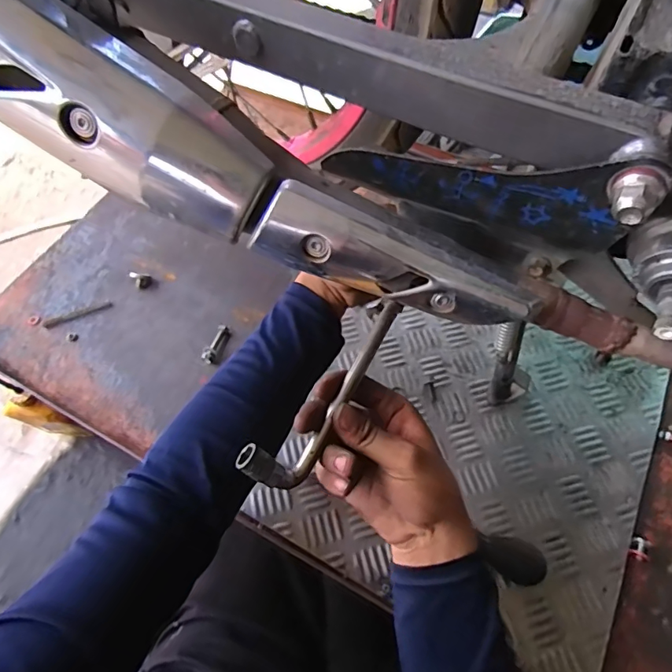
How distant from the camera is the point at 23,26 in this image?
241mm

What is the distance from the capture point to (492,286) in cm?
29.1

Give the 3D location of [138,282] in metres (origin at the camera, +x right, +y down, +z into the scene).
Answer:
(-0.259, -0.069, 0.615)

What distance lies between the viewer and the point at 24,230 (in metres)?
1.263

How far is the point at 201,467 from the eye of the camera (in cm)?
36.9

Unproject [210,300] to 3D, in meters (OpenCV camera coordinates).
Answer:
(-0.162, -0.045, 0.607)

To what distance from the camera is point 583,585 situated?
0.440 meters

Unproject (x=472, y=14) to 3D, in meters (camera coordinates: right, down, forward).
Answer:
(0.095, -0.223, 0.327)

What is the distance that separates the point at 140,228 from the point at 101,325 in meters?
0.157

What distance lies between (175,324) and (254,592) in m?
0.342

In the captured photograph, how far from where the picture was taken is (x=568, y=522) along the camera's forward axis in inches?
18.47

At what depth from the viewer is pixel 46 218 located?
1.307 meters

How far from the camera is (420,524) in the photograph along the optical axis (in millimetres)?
313

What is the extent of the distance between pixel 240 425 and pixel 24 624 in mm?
182

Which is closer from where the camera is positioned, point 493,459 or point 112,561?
point 112,561

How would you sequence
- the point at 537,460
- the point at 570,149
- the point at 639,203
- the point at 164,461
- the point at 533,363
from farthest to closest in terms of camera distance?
the point at 533,363 → the point at 537,460 → the point at 164,461 → the point at 570,149 → the point at 639,203

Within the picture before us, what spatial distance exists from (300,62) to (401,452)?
259mm

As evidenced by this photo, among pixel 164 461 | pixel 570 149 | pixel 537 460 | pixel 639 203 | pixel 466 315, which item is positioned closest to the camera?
pixel 639 203

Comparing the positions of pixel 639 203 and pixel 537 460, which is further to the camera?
pixel 537 460

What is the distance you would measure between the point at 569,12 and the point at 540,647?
49.8 centimetres

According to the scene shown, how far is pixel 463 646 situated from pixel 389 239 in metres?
0.269

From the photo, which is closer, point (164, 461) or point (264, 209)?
point (264, 209)

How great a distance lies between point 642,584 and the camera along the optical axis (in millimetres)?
442
